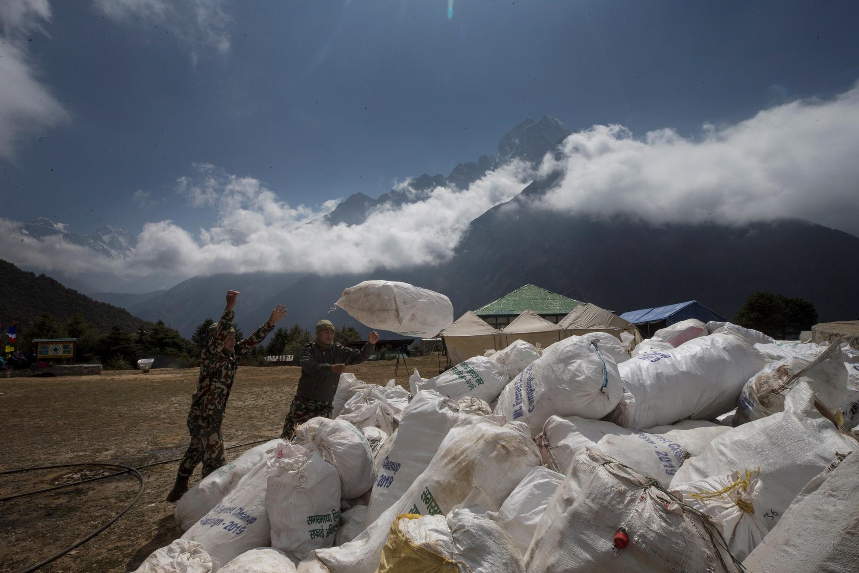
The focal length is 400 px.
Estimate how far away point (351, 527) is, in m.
2.092
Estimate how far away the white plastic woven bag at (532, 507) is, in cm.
151.5
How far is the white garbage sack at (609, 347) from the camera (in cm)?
353.5
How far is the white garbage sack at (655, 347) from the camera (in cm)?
336.5
